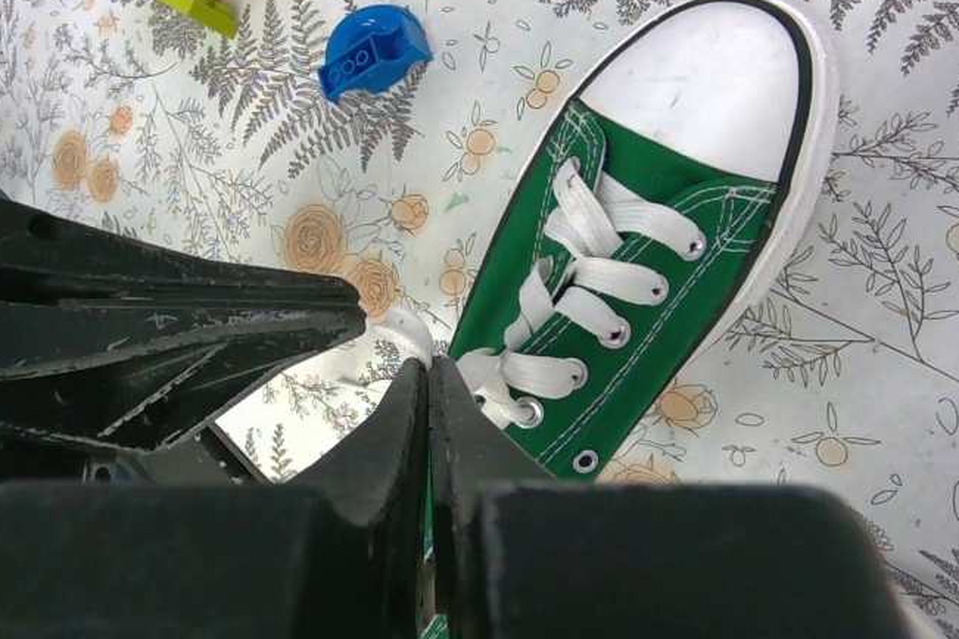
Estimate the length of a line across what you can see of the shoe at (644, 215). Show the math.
True size ≈ 8.9 cm
Edge pixels: (545, 133), (750, 304)
Size in pixels = sqrt((750 - 545)^2 + (304 - 133)^2) = 267 px
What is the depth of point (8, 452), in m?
0.17
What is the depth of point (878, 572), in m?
0.03
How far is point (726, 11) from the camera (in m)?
0.19
